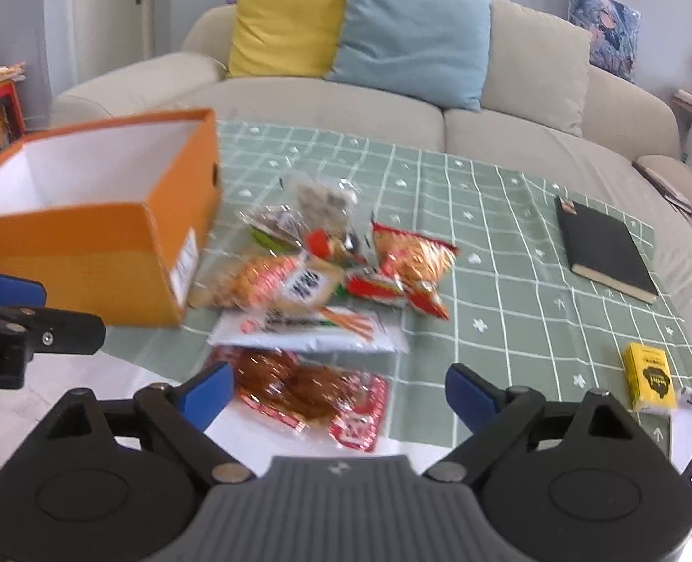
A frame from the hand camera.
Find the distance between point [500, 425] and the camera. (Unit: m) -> 0.072
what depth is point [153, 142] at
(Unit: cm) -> 37.0
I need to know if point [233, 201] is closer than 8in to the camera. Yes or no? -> No.
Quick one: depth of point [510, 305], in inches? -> 13.3
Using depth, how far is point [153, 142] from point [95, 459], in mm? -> 415
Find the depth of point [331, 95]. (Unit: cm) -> 82.6
